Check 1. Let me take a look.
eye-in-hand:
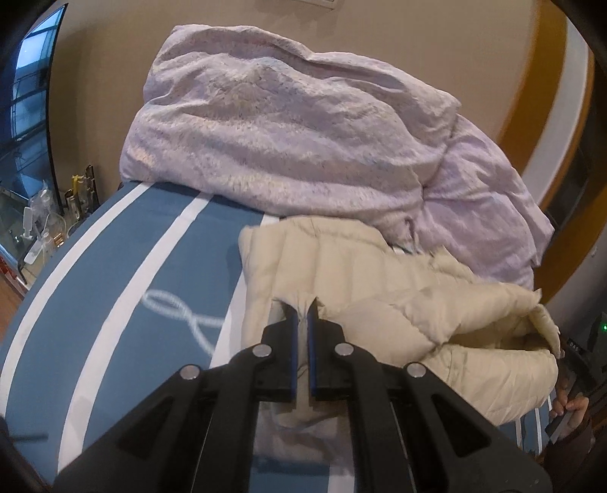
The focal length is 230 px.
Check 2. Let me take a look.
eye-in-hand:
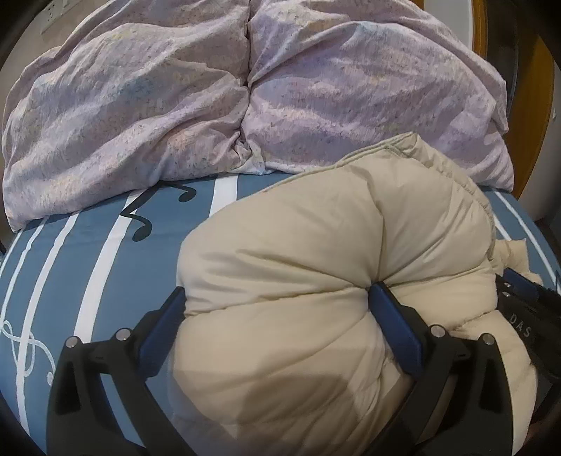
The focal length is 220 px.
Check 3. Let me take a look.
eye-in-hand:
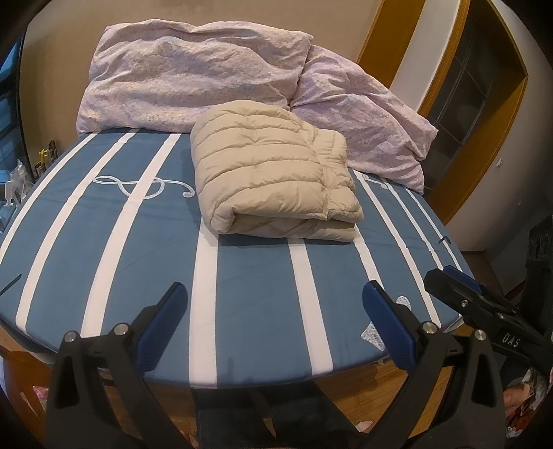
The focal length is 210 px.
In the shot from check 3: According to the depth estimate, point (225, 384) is 165 mm from the camera.
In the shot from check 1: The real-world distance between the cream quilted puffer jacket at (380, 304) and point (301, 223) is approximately 218 mm.
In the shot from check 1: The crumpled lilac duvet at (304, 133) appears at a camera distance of 359 mm.
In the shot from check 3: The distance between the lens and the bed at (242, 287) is 249 mm.
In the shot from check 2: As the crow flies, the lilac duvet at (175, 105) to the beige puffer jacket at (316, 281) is 256 mm.
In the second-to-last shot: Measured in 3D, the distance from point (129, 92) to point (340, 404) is 337 mm.
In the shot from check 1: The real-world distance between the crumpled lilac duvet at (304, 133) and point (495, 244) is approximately 493 mm.
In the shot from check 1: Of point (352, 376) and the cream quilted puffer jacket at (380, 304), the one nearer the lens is point (352, 376).
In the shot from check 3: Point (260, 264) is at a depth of 279 mm.
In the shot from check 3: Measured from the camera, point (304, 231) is 320 mm away.
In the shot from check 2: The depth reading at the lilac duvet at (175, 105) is 211 mm.
